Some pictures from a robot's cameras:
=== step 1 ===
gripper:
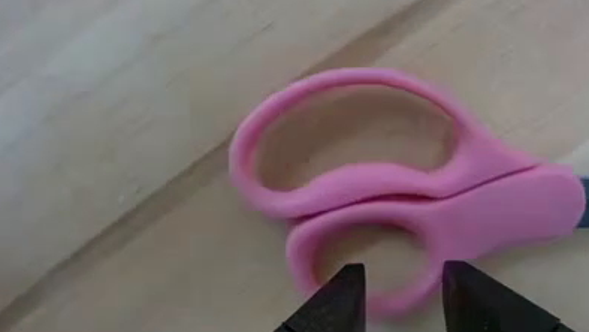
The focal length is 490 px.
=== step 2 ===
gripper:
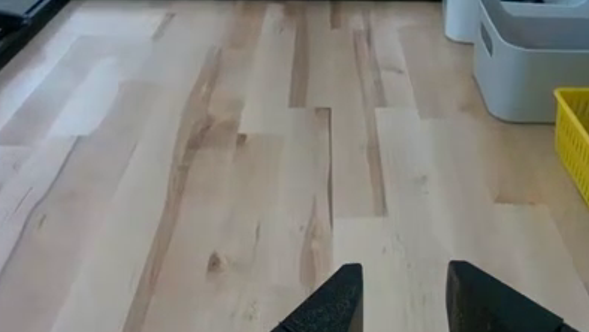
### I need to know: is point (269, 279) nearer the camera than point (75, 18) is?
yep

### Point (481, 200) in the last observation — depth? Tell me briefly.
The depth is 0.380 metres.

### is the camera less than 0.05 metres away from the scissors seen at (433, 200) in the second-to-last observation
nope

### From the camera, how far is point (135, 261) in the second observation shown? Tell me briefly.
0.358 metres or so.

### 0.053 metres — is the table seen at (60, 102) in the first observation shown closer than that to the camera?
nope

